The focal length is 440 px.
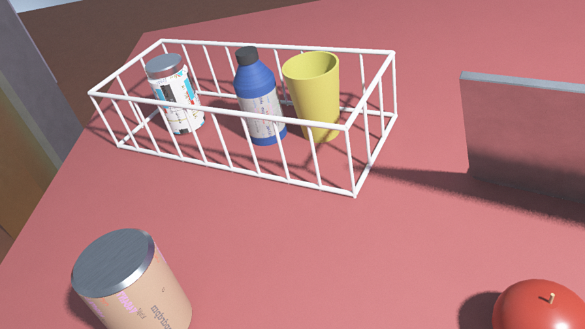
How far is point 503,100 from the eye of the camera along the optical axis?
366 millimetres

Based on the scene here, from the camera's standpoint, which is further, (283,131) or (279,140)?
(283,131)

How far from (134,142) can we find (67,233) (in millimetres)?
170

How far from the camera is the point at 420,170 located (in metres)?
0.553

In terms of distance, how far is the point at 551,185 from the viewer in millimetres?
464

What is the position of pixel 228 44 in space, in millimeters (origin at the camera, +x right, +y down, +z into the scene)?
(-101, -188, 696)

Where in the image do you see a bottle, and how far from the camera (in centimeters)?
[258, 96], 59.8 centimeters

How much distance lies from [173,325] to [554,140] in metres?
0.383

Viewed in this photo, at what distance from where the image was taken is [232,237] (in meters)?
0.525

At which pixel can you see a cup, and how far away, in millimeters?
[315,91], 568 millimeters

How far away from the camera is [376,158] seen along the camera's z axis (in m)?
0.585

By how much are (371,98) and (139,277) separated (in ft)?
1.505

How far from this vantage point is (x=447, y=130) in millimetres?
602

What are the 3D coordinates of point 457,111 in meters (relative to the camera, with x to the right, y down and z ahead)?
(0.235, -0.075, 0.630)

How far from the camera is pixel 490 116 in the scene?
394mm

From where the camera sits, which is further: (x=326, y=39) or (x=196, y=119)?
(x=326, y=39)

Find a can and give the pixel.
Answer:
(130, 283)

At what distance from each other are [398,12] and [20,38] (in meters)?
1.471

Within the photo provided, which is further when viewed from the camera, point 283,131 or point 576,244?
point 283,131

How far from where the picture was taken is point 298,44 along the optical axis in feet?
2.930

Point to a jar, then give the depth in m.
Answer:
(174, 89), 0.658 m
